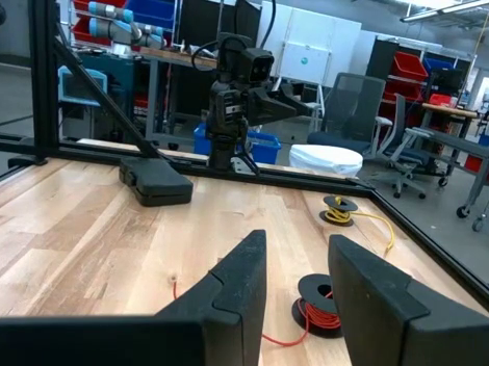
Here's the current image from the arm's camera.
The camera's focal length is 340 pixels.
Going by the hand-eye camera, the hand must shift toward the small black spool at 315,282 down.
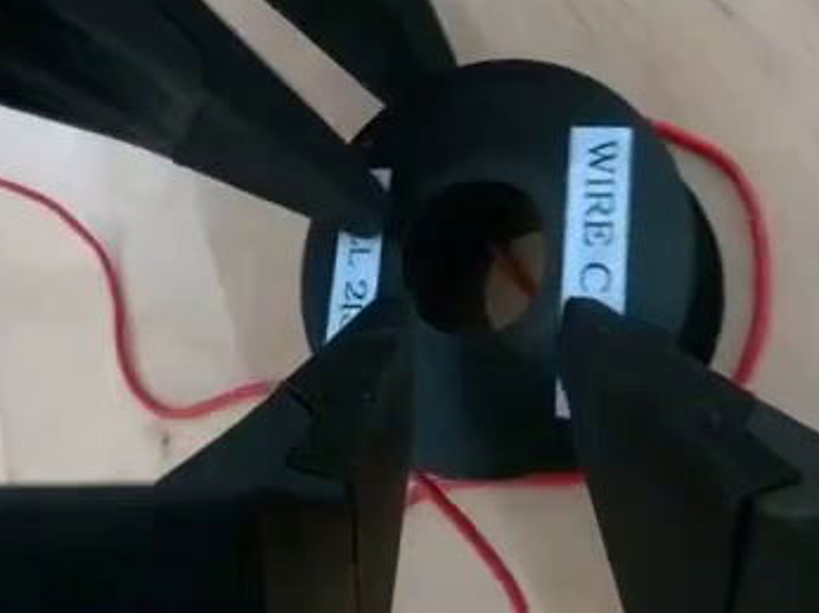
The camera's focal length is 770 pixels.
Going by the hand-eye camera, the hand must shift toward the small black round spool up.
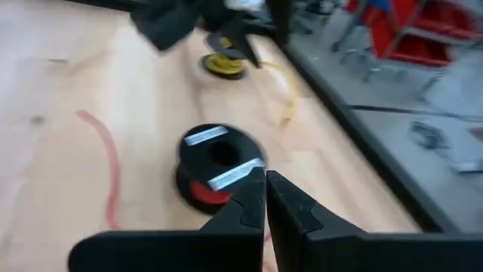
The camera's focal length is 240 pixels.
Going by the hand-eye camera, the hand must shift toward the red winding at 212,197 down.
